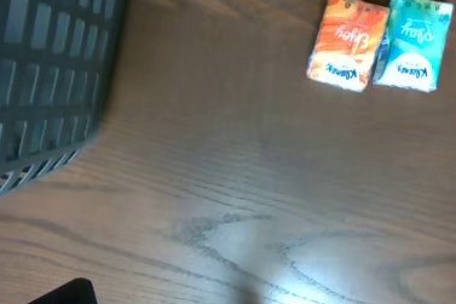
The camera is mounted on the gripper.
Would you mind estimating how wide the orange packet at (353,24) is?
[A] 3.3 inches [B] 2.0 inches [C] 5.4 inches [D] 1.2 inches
B

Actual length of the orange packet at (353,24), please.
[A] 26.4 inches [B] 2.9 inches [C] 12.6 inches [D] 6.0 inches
B

